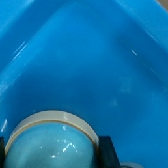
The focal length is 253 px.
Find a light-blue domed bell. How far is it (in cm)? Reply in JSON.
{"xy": [51, 159], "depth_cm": 11.9}
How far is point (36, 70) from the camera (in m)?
0.156
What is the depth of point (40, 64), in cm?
15.6
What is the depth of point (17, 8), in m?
0.120
